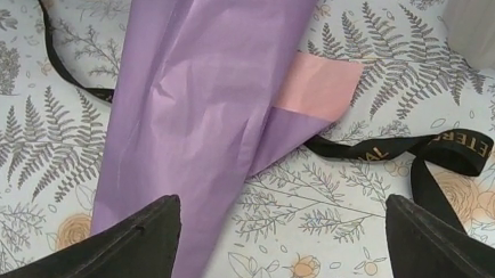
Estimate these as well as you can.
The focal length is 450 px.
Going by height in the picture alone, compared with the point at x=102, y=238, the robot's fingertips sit higher.
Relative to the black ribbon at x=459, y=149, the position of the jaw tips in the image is lower.
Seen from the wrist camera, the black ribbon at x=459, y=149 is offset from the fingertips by 12 centimeters right.
